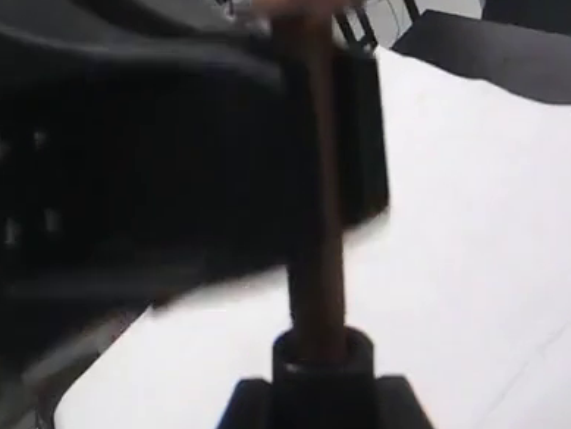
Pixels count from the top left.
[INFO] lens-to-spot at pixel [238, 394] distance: 10.9 cm
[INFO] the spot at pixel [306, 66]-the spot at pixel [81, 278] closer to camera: the spot at pixel [306, 66]
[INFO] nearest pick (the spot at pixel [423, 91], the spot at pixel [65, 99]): the spot at pixel [65, 99]
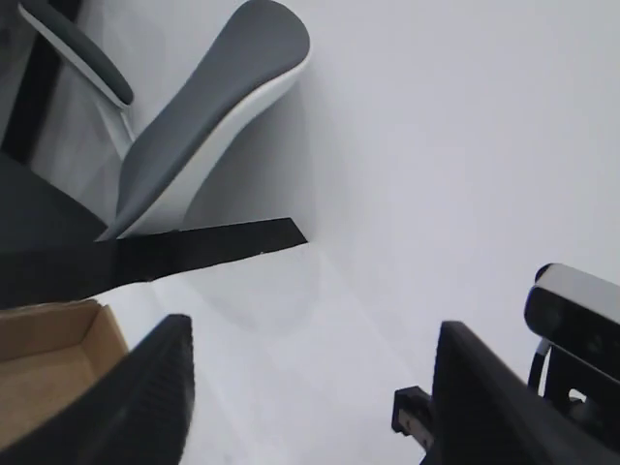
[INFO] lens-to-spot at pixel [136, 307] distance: 46.6 cm
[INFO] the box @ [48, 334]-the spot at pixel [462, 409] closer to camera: the spot at pixel [462, 409]
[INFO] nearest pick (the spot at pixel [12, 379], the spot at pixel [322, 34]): the spot at pixel [12, 379]
